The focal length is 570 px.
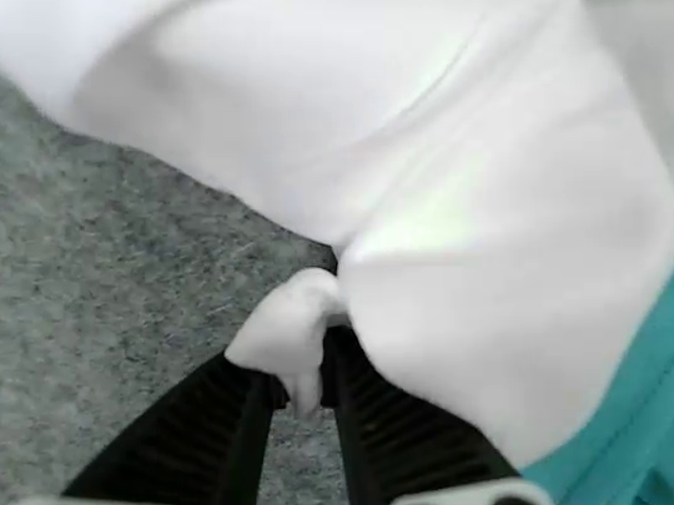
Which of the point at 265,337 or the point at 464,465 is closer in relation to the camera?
the point at 464,465

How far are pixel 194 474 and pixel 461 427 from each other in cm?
4.3

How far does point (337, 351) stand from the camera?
11.5cm

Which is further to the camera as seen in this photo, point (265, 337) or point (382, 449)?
point (265, 337)

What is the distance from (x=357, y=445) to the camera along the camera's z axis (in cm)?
9.1

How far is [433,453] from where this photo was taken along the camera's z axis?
8.9 centimetres

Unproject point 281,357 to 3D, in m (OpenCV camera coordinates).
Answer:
(-0.011, 0.021, 0.115)

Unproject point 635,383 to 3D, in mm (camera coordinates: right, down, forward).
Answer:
(71, 31, 137)

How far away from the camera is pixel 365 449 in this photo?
9.0 cm

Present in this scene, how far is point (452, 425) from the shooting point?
3.76 inches

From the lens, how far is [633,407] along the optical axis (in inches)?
5.49

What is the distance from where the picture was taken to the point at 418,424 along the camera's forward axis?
0.095 m

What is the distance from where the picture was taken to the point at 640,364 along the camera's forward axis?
5.33 inches

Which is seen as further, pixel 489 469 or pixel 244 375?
pixel 244 375

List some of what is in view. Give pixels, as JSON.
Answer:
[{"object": "white shirt", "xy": [468, 162]}]

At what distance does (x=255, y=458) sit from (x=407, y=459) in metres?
0.029
